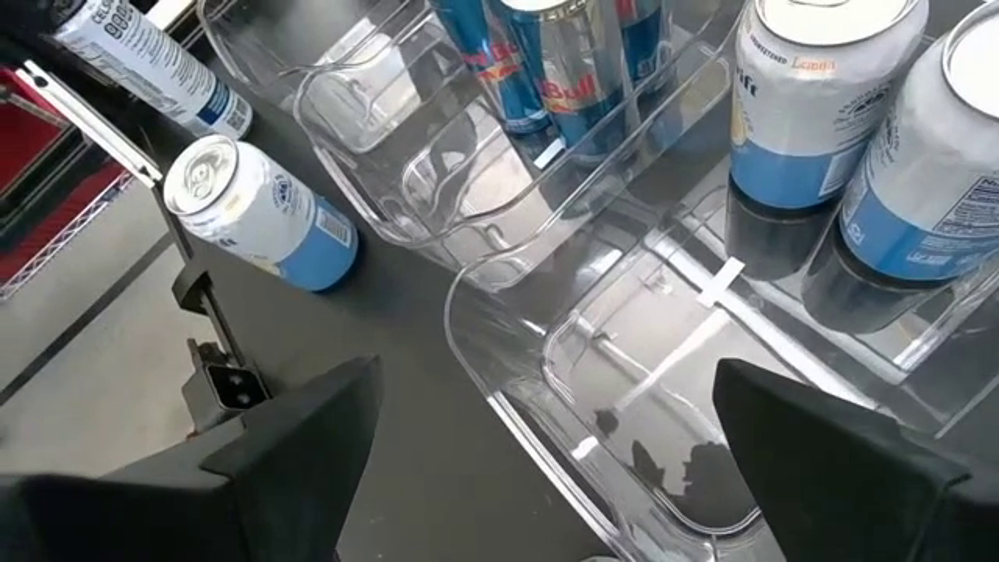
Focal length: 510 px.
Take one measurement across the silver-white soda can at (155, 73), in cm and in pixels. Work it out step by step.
Actual size ≈ 5.6 cm
Edges: (139, 97), (177, 43)
Size in pixels = sqrt((177 - 139)^2 + (97 - 43)^2) = 66 px
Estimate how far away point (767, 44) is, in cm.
19.9
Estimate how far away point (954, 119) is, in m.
0.17
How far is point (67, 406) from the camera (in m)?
1.78
